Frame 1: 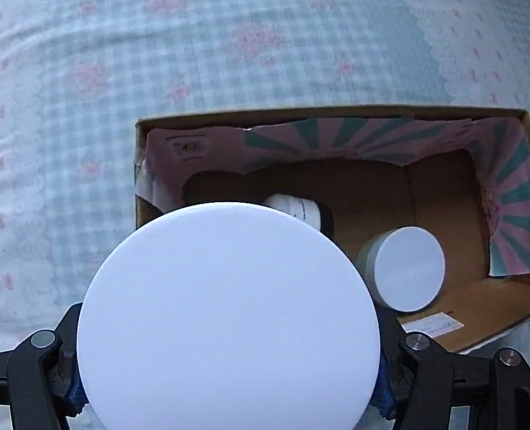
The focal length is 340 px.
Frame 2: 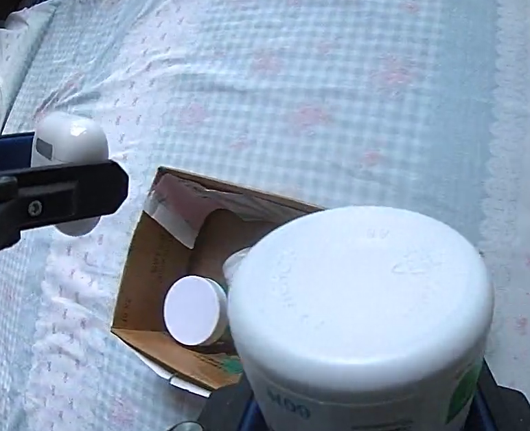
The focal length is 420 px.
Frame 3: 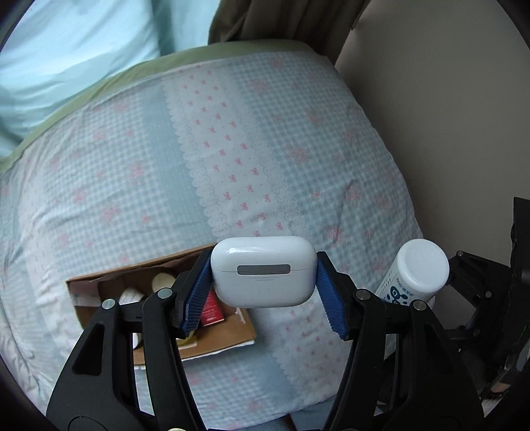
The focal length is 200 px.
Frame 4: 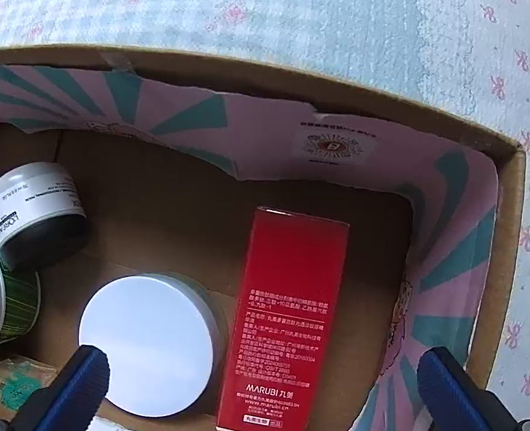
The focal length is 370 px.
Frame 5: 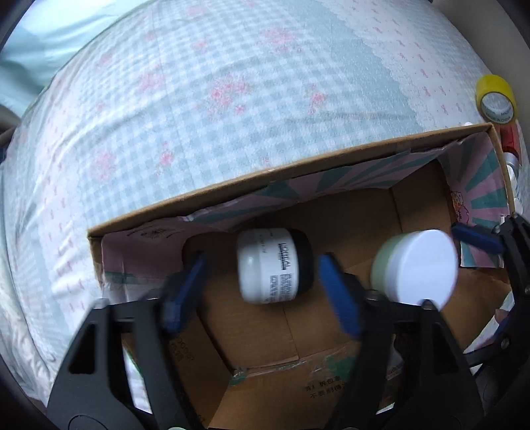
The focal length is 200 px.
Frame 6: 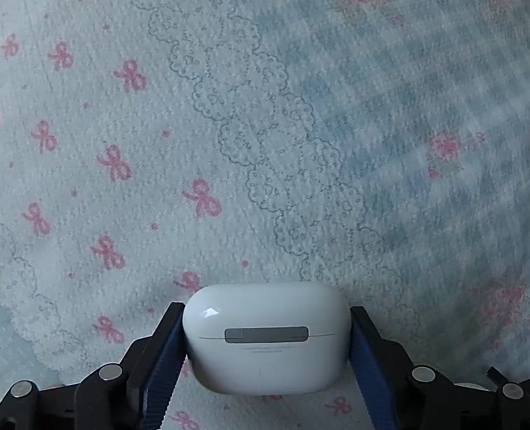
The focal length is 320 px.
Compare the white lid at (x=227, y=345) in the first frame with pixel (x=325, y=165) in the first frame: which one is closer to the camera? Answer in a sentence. When the white lid at (x=227, y=345) in the first frame and pixel (x=325, y=165) in the first frame are compared by distance to the camera, the closer is the white lid at (x=227, y=345) in the first frame.
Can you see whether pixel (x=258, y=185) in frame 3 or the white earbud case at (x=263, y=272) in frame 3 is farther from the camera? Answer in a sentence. Comparing how far pixel (x=258, y=185) in frame 3 and the white earbud case at (x=263, y=272) in frame 3 are from the camera, the farther is pixel (x=258, y=185) in frame 3.
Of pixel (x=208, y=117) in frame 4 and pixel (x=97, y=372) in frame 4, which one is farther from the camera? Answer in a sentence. As for pixel (x=97, y=372) in frame 4 and pixel (x=208, y=117) in frame 4, the farther away is pixel (x=208, y=117) in frame 4.
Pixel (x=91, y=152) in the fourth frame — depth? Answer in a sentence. The distance from the camera to pixel (x=91, y=152) in the fourth frame is 7.9 inches.
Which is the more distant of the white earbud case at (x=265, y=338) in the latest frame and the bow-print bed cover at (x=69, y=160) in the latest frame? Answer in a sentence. Comparing how far the white earbud case at (x=265, y=338) in the latest frame and the bow-print bed cover at (x=69, y=160) in the latest frame are from the camera, the farther is the bow-print bed cover.
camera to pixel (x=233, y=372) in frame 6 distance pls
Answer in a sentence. Relative to the camera, pixel (x=233, y=372) in frame 6 sits at a depth of 4.0 inches.
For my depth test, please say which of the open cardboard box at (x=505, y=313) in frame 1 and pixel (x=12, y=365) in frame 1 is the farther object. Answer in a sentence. Of the open cardboard box at (x=505, y=313) in frame 1 and pixel (x=12, y=365) in frame 1, the one with the larger depth is the open cardboard box at (x=505, y=313) in frame 1.
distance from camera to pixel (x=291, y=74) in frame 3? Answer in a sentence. The camera sees pixel (x=291, y=74) in frame 3 at a depth of 19.6 inches.
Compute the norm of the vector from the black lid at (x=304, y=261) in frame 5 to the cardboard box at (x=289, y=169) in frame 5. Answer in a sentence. A string stretched from the black lid at (x=304, y=261) in frame 5 to the cardboard box at (x=289, y=169) in frame 5 would measure 2.8 inches.
